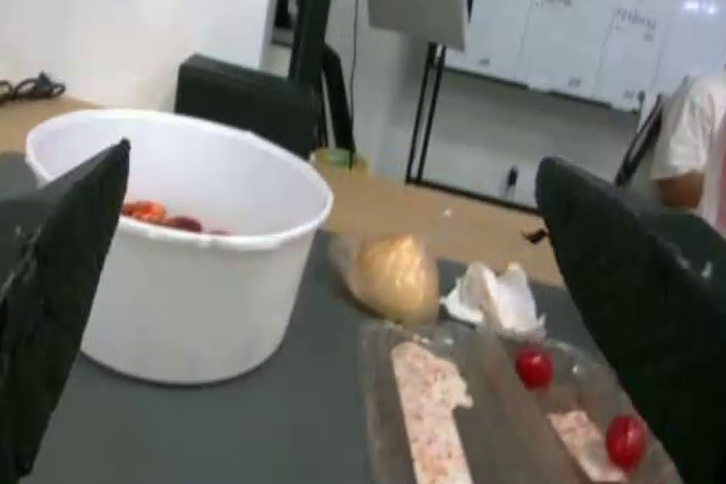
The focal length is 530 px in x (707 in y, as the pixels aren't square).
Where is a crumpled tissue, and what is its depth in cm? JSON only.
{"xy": [492, 298], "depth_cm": 51.6}
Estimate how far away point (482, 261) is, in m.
0.672
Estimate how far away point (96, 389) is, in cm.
33.2
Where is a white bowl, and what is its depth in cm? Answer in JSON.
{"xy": [186, 249], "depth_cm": 30.4}
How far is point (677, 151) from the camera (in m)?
1.908
